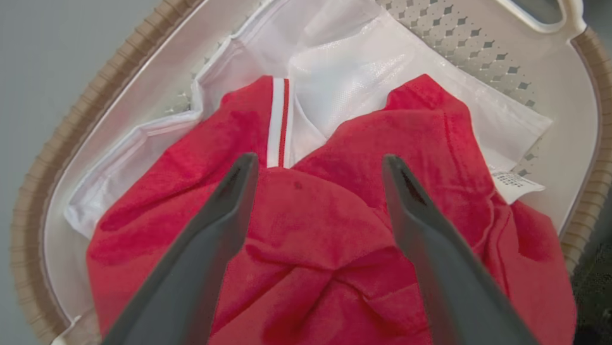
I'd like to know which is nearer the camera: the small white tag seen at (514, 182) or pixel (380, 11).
The small white tag seen at (514, 182) is nearer the lens.
